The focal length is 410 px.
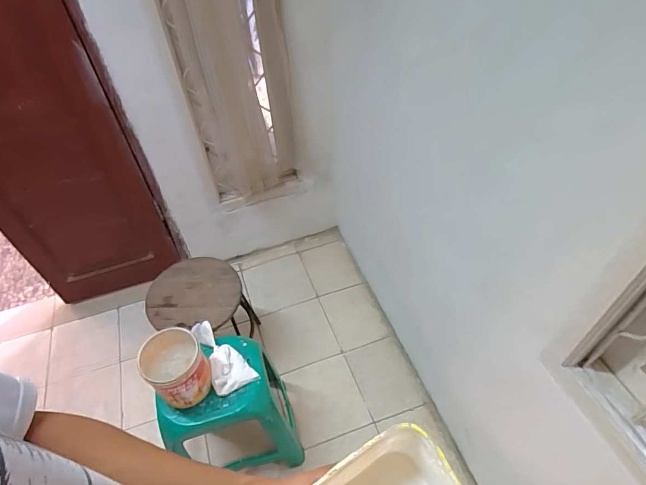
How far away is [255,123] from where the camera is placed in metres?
1.590

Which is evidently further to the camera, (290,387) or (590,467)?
(290,387)

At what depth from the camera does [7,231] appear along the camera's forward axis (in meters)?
1.614

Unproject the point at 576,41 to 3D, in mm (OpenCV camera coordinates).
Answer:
(731, -581, 1241)

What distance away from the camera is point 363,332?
1.724m

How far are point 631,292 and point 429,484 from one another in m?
0.455

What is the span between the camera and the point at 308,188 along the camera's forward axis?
182.9 centimetres

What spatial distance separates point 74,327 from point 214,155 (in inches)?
41.68

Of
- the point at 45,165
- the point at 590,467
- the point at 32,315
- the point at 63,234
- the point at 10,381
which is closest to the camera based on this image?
the point at 10,381

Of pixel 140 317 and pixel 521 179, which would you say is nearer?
pixel 521 179

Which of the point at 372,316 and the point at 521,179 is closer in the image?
the point at 521,179

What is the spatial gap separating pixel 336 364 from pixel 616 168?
1.162 metres

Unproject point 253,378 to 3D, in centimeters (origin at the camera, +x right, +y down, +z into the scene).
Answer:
(-19.5, 37.9, 111.0)

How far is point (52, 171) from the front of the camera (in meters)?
1.536

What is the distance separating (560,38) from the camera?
4.097 ft

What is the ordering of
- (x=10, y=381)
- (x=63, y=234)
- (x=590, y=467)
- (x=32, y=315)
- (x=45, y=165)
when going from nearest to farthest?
1. (x=10, y=381)
2. (x=590, y=467)
3. (x=45, y=165)
4. (x=63, y=234)
5. (x=32, y=315)

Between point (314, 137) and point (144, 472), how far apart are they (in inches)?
58.25

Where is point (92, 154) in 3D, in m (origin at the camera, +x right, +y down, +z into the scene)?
(-0.896, -0.342, 1.533)

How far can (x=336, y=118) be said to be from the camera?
66.10 inches

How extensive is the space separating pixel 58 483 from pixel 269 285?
63.94 inches

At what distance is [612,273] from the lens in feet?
2.045

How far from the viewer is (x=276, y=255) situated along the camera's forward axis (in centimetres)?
200.8

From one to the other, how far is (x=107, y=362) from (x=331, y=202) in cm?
124.6
